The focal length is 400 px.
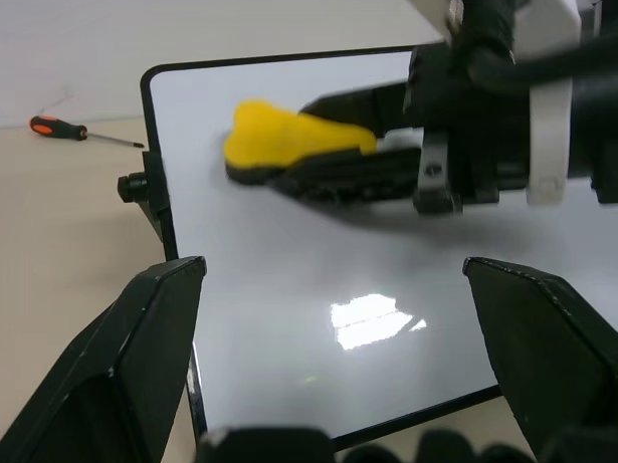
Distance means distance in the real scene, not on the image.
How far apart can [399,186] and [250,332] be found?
8.2 centimetres

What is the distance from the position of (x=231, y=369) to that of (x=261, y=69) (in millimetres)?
161

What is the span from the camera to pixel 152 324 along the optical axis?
2.73 inches

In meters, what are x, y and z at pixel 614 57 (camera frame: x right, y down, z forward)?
(0.082, -0.047, 0.106)

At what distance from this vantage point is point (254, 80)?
21.8cm

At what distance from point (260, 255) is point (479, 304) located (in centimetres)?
9.9

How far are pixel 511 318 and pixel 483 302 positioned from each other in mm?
13

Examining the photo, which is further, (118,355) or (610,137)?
(610,137)

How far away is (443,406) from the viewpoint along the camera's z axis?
0.146 meters

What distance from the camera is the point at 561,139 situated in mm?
127

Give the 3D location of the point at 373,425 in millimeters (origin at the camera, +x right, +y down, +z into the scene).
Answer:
(23, 70, 142)

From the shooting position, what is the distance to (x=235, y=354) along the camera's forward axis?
0.152 meters

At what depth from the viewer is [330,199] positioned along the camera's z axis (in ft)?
0.613

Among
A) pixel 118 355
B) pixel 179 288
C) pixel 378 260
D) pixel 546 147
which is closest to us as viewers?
pixel 118 355

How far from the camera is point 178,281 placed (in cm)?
8.4

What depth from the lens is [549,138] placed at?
0.128m

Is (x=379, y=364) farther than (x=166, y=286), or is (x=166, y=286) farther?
(x=379, y=364)

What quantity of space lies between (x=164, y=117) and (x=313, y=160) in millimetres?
86

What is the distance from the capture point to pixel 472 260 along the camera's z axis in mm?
106

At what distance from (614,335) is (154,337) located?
0.078 metres

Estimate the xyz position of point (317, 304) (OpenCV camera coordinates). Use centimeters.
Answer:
(0.3, 3.1, 16.5)

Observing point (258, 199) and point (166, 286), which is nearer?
point (166, 286)

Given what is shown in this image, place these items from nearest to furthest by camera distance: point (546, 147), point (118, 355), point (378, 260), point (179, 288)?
point (118, 355) → point (179, 288) → point (546, 147) → point (378, 260)
